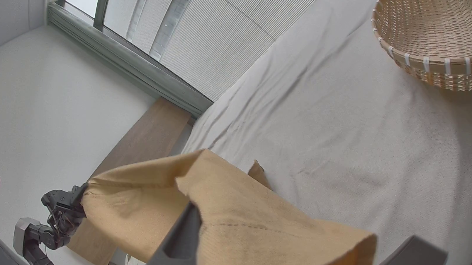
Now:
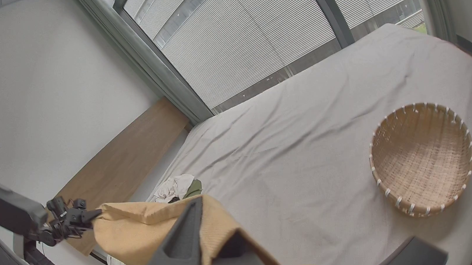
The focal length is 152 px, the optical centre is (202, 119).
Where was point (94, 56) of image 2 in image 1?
[85, 74]
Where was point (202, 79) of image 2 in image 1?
[193, 69]
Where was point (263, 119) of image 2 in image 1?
[257, 83]
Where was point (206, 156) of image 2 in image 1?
[208, 139]
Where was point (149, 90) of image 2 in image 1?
[144, 95]
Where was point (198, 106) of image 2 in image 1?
[196, 97]
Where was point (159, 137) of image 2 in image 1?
[163, 136]
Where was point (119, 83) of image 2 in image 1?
[113, 93]
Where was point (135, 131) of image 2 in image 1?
[136, 135]
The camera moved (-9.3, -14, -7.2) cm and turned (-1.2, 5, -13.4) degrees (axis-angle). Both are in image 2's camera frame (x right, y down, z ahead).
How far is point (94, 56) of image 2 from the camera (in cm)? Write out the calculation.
In image 1: (85, 74)
Lens distortion: too large to triangulate
Depth ≈ 124.4 cm
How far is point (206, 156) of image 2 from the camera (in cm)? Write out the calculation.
In image 1: (208, 139)
Lens distortion: small
Corrected for the turn = (208, 139) rotated by (1.2, -5, 13.4) degrees = (190, 135)
Shift in y = 135 − 156 = -21 px
Pixels from centre = 135 − 119 = 16 px
Depth = (focal length × move down − pixels from centre × move ahead) ÷ shift = (152 × (-14) − 16 × (-7.2)) ÷ (-21) = (-2128 − (-115.2)) ÷ (-21) = -2012.8 ÷ (-21) = 95.8 cm
